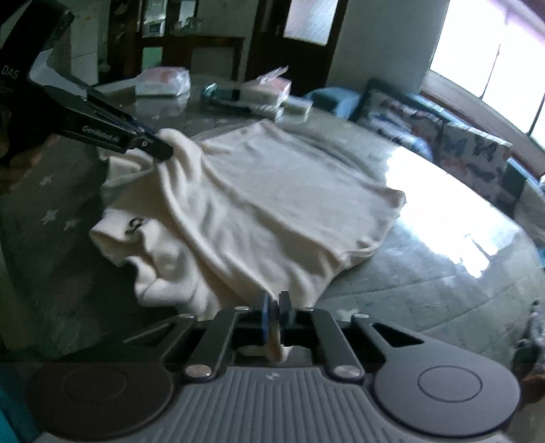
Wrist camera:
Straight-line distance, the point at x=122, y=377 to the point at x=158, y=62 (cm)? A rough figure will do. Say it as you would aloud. three hundred seventy-three centimetres
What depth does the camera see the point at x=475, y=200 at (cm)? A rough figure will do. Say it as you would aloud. forty-five centimetres
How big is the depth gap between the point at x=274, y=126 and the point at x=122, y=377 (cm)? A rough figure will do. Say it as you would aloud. thirty-eight centimetres
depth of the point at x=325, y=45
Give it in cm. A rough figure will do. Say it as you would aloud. one hundred eighty-six centimetres
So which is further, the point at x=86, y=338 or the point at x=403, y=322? the point at x=403, y=322
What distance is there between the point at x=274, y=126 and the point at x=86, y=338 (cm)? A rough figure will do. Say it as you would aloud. forty-two centimetres
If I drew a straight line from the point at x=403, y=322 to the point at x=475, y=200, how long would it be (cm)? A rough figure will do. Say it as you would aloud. forty-seven centimetres
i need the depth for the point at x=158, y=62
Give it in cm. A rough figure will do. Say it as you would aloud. two hundred fifty-one centimetres
